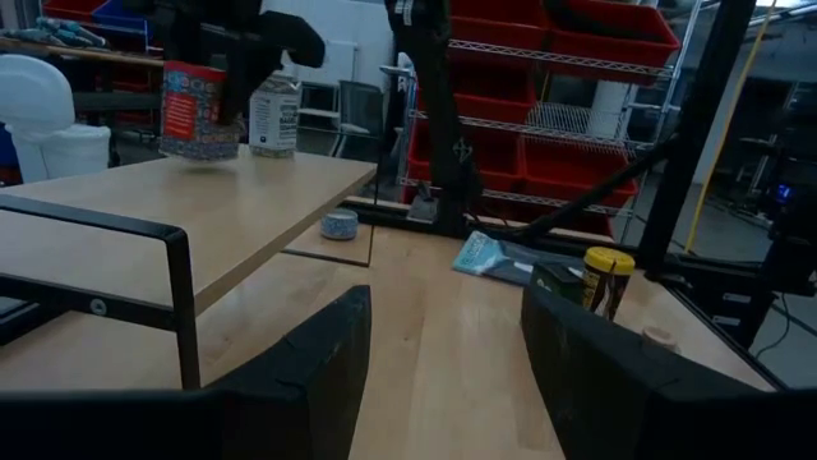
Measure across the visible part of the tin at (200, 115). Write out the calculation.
Actual size ~ 7.7 cm
Endpoints: (199, 159), (203, 67)
Size in pixels = sqrt((203 - 199)**2 + (159 - 67)**2) = 92 px
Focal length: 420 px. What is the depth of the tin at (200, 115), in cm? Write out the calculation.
Depth = focal length * actual size / size in pixels = 420 * 7.7 / 92 = 35.2 cm
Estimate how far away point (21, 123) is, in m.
2.112
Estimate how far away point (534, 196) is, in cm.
194.1
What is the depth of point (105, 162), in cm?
246.6
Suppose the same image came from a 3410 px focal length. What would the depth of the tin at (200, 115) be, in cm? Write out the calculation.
Depth = focal length * actual size / size in pixels = 3410 * 7.7 / 92 = 285.4 cm
